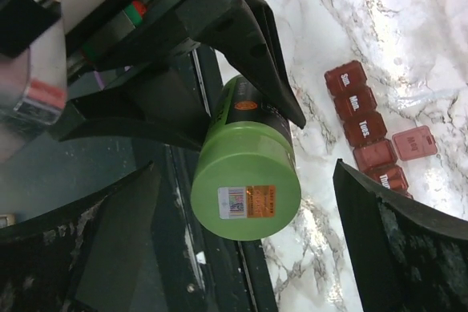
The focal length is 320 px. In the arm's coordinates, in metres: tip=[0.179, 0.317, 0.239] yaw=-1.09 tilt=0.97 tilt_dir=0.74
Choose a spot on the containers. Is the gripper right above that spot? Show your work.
Containers: pixel (365, 123)
Going straight down, the gripper lands at: (245, 170)
Error right in the image ~ 0.048 m
Error up in the image ~ 0.032 m
Image right, in the arm's axes = (cos(yaw), sin(yaw)) = (cos(-1.09), sin(-1.09)) = (0.462, -0.887)
Image up, in the arm's axes = (-sin(yaw), cos(yaw)) = (0.887, 0.462)
Move = error right * image right + error up * image up = 0.048 * (0.462, -0.887) + 0.032 * (0.887, 0.462) = (0.051, -0.028) m
New position = tip + move = (0.179, 0.317) + (0.051, -0.028) = (0.230, 0.289) m
Distance to move = sqrt(0.051**2 + (-0.028)**2) = 0.058 m
Lined up (within 0.02 m)? 0.058 >= 0.02, so no
